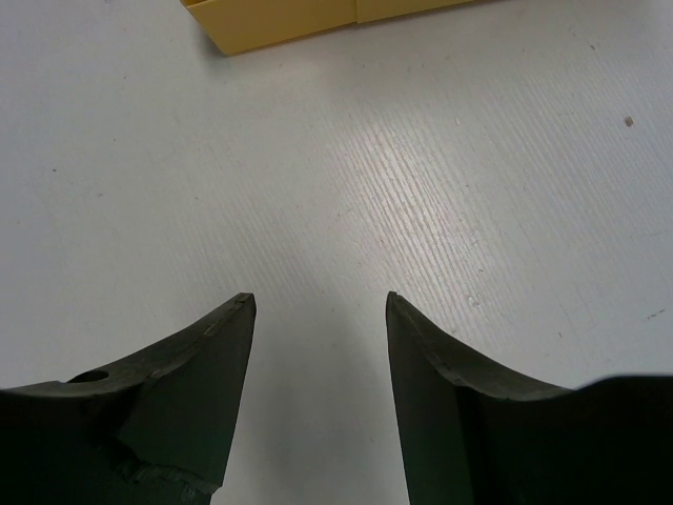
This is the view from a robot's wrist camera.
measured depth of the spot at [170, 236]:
29.0cm
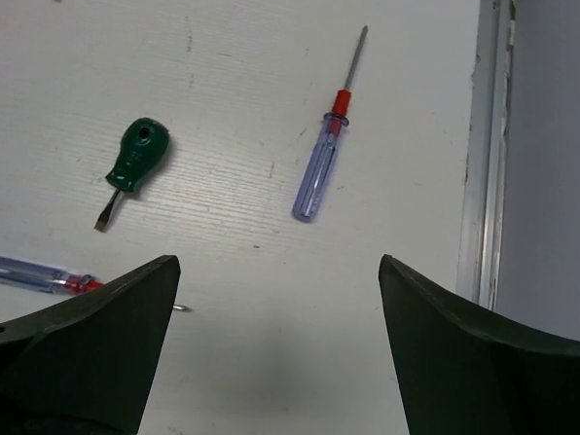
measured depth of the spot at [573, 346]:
6.6cm
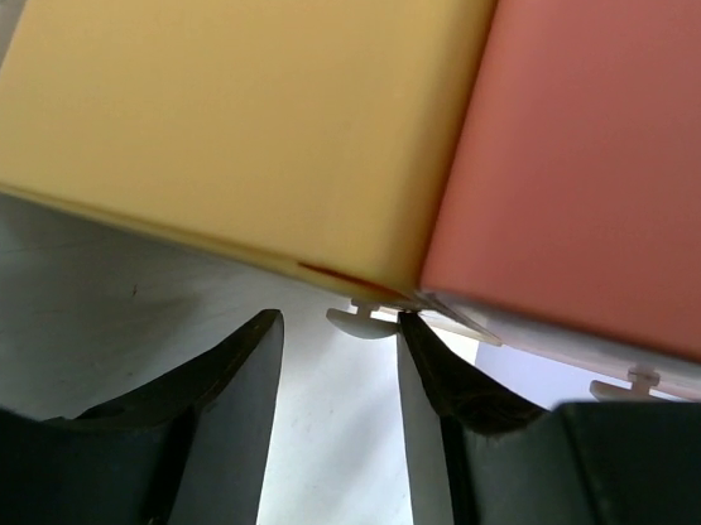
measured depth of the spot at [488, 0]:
5.0cm
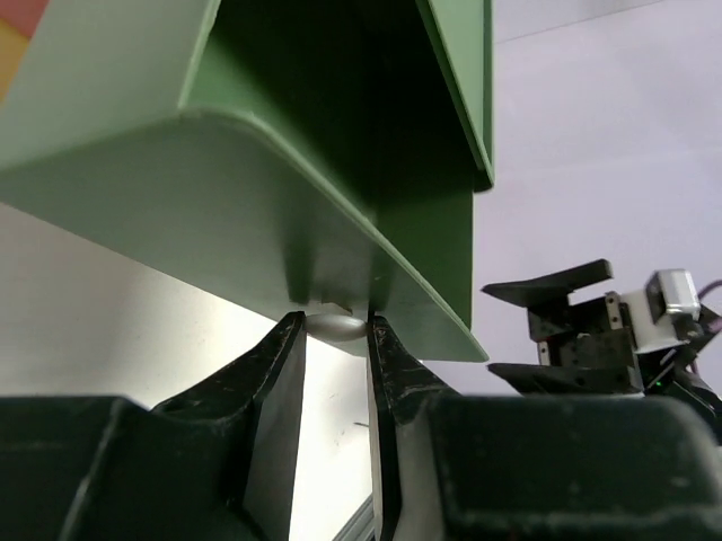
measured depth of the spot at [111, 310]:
27.3cm
